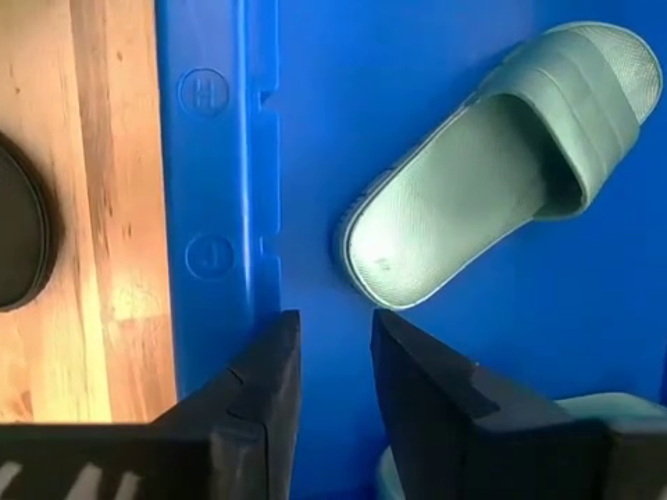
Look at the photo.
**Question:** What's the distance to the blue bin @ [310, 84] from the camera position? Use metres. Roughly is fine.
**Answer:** 0.28 metres

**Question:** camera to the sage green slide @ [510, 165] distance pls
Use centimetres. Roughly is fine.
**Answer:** 30 centimetres

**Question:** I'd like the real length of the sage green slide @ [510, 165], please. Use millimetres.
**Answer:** 252 millimetres

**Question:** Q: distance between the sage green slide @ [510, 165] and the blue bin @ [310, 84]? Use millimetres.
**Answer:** 143 millimetres

